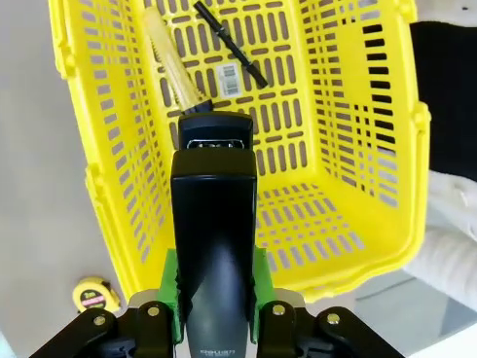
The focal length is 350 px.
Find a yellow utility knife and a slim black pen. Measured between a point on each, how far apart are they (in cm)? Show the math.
Yellow utility knife: at (169, 67), depth ~ 32.3 cm
Slim black pen: at (230, 43), depth ~ 32.4 cm
Gap in the image plane ~ 6.2 cm
Depth gap = 32.4 - 32.3 = 0.1 cm
Total distance = sqrt(gap in the image plane**2 + depth gap**2) = sqrt(6.2**2 + 0.1**2) = 6.2 cm
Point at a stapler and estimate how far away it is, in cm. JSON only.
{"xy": [212, 239], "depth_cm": 12.0}
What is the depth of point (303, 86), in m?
0.34
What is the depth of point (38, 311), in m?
0.43
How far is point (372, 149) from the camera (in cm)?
25.1
